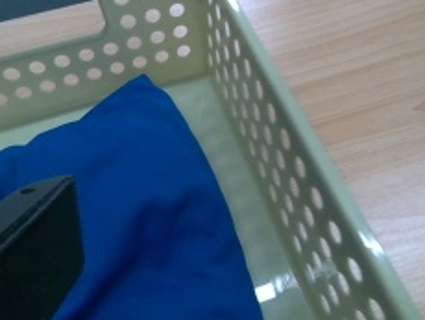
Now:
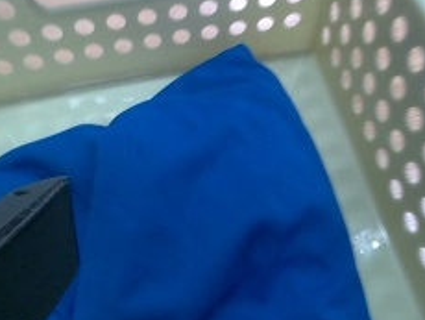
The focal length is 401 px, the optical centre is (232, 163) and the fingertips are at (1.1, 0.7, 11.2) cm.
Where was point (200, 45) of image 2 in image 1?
[112, 78]
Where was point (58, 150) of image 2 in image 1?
out of view
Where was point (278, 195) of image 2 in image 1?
[164, 183]
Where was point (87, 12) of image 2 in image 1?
[12, 62]
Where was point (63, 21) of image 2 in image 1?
out of view
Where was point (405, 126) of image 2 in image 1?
[269, 121]
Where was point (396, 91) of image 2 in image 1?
[259, 93]
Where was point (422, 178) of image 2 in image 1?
[285, 162]
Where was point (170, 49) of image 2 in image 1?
[87, 84]
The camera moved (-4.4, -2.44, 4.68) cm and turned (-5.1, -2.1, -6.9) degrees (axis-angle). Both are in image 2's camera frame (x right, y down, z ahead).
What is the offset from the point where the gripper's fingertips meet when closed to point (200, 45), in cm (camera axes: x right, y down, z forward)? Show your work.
Match in image 1: (112, 78)
Lens distortion: small
Corrected for the turn = (112, 78) rotated by (5.1, 2.1, 6.9) degrees = (138, 28)
Shift in x = 138 - 200 = -62 px
Pixels from centre = 138 - 232 = -94 px
Depth = (focal length * move right - pixels from centre * move ahead) / shift = (401 * (-4.4) - (-94) * 4.68) / (-62) = (-1764.4 - (-439.92)) / (-62) = -1324.48 / (-62) = 21.4 cm
Right of the camera = (x - centre x) * depth / focal length = (200 - 232) * 21.4 / 401 = -1.7 cm
Down from the camera = (y - centre y) * depth / focal length = (45 - 163) * 21.4 / 401 = -6.3 cm
Offset = (right, down, depth) - fingertips = (-1.7, -6.3, 21.4) - (1.1, 0.7, 11.2) = (-2.8, -7.0, 10.2) cm
Between the fingers? no
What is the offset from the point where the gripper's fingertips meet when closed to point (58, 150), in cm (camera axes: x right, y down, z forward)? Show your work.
Match in image 1: out of view, so can't triangulate
Depth ≈ 16.1 cm
Right of the camera = (x - centre x) * depth / focal length = (58 - 232) * 16.1 / 401 = -7.0 cm
Down from the camera = (y - centre y) * depth / focal length = (150 - 163) * 16.1 / 401 = -0.5 cm
Offset = (right, down, depth) - fingertips = (-7.0, -0.5, 16.1) - (1.1, 0.7, 11.2) = (-8.1, -1.2, 4.9) cm
Between the fingers? no
